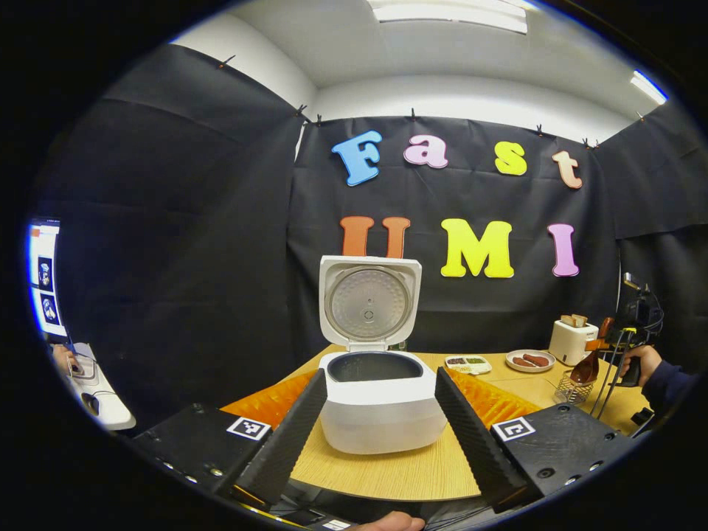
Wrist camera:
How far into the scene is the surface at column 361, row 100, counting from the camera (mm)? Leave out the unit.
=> 1268
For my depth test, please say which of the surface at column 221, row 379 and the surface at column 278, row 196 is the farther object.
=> surface at column 278, row 196
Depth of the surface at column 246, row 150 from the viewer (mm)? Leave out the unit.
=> 803
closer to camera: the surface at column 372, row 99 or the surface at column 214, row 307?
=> surface at column 214, row 307
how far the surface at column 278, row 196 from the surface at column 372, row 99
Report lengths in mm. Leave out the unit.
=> 1064
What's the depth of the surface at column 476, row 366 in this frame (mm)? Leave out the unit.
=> 613
